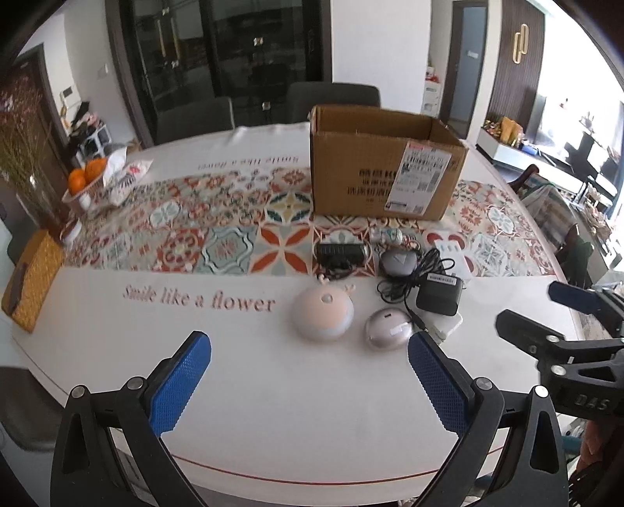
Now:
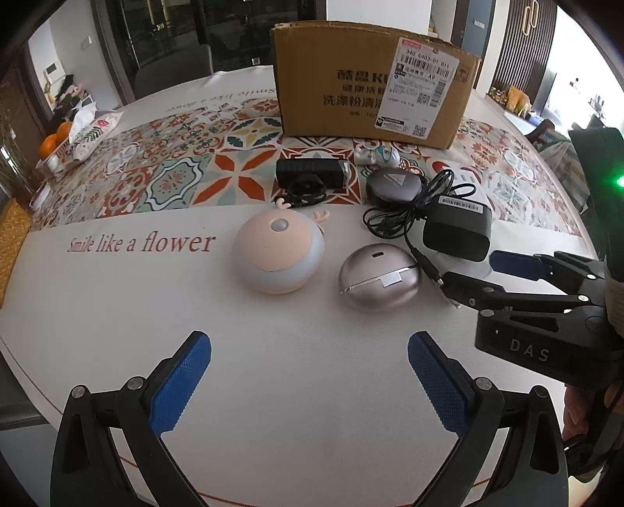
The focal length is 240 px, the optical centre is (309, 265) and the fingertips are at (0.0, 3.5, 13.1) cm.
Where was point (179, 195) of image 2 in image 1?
[236, 262]
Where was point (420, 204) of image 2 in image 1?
[415, 277]
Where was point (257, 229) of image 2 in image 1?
[312, 301]
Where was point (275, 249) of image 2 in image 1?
[326, 314]
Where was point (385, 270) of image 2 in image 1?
[393, 325]
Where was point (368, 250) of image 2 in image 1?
[381, 313]
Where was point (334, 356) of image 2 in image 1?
[361, 378]
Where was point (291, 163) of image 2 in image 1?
[327, 247]
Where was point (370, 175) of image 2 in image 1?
[381, 255]
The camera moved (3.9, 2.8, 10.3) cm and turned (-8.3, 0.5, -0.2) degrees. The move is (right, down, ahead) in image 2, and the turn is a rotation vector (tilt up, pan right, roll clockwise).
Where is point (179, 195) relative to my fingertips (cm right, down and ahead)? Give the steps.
In image 1: (236, 262)
Lens distortion: too large to triangulate
Estimated depth: about 24.6 cm
Right of the camera: about -15.4 cm
Down from the camera: about -8.3 cm
From the fingertips = (right, down, depth) - fingertips = (-15.4, -8.3, 24.6) - (0.0, 3.5, 13.1) = (-15.4, -11.8, 11.5) cm
Between the fingers? no
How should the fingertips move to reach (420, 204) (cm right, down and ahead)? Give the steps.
In image 1: (415, 277)
Lens distortion: too large to triangulate
Estimated depth: about 19.4 cm
Right of the camera: about 9.9 cm
Down from the camera: about -5.4 cm
From the fingertips = (right, down, depth) - fingertips = (9.9, -5.4, 19.4) - (0.0, 3.5, 13.1) = (9.9, -8.9, 6.3) cm
Between the fingers? no
